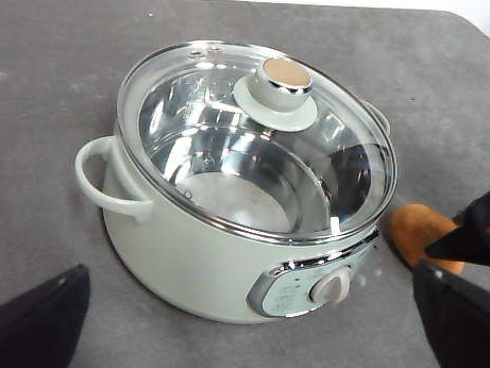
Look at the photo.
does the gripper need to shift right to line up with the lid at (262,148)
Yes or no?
yes
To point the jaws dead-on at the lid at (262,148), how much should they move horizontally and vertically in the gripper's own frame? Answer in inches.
right by 0.4 inches / down by 2.9 inches
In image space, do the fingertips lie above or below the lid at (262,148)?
below
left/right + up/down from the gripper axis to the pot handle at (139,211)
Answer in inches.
left by 3.1 inches / down by 2.7 inches
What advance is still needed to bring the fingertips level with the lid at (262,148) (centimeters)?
37.4 centimeters
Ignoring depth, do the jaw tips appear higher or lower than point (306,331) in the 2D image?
higher
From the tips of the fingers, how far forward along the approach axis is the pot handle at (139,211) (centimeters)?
19.6 centimeters
